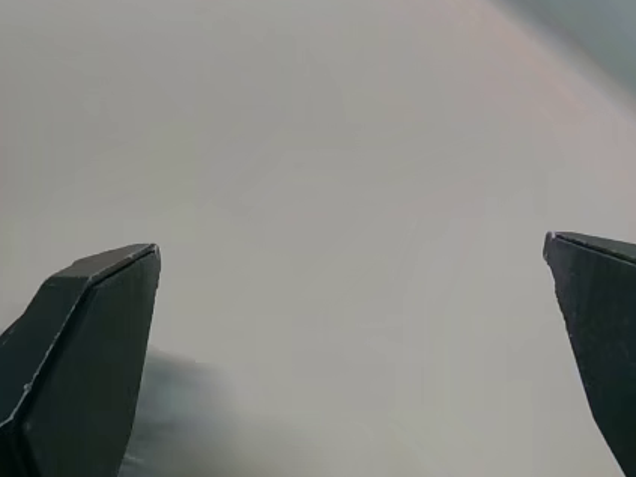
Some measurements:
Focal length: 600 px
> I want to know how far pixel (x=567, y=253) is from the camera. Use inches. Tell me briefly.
The camera sees pixel (x=567, y=253) at a depth of 4.0 inches.
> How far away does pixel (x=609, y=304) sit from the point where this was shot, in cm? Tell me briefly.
From the viewpoint of this photo, pixel (x=609, y=304) is 8.9 centimetres away.
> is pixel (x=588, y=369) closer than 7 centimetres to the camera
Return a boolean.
False
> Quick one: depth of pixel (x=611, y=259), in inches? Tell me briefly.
Looking through the camera, pixel (x=611, y=259) is about 3.5 inches away.
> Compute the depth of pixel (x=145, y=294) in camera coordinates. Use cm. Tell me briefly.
The camera is separated from pixel (x=145, y=294) by 9.6 centimetres.
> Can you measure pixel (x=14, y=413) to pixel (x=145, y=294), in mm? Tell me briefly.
The straight-line distance between pixel (x=14, y=413) and pixel (x=145, y=294) is 39 millimetres.
